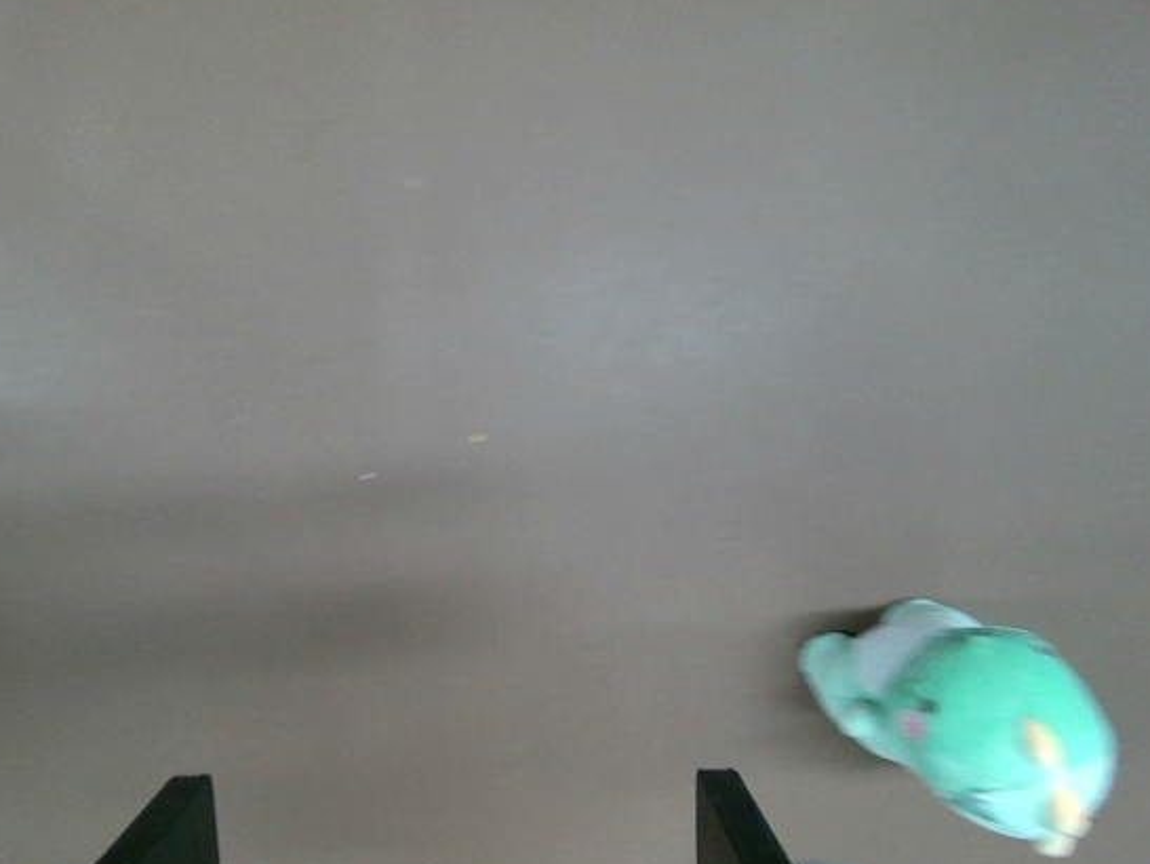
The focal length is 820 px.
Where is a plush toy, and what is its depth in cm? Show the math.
Pixel: (980, 709)
Edges: (921, 774), (1021, 630)
Size in pixels = √((1021 − 921)² + (774 − 630)²) = 175 px
Real size ≈ 9.6 cm
Depth = focal length × real size / size in pixels = 820 × 9.6 / 175 = 45.0 cm
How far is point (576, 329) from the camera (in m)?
0.558
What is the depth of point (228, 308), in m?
0.557
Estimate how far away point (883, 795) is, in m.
0.604
